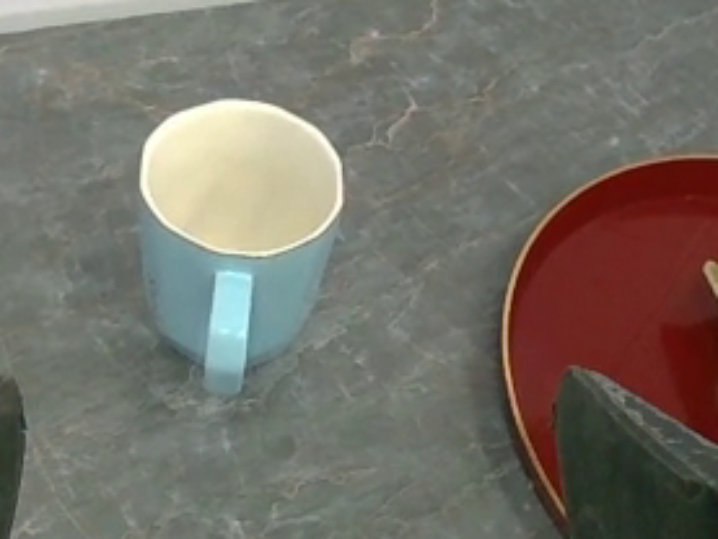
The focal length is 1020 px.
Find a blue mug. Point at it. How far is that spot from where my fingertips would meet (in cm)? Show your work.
Where the fingertips would meet: pixel (291, 402), depth ~ 14.9 cm
Blue mug: pixel (239, 174), depth ~ 44.9 cm
Forward = object depth - fingertip depth = 44.9 - 14.9 = 30.0 cm
Right of the fingertips ~ -2.6 cm
Down from the fingertips ~ -6.3 cm
Distance = sqrt(forward**2 + right**2 + down**2) = sqrt(30.0**2 + (-2.6)**2 + (-6.3)**2) = 30.8 cm
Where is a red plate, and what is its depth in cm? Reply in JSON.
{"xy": [607, 291], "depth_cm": 53.5}
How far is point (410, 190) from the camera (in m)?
0.565
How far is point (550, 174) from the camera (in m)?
0.585
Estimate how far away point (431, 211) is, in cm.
55.7
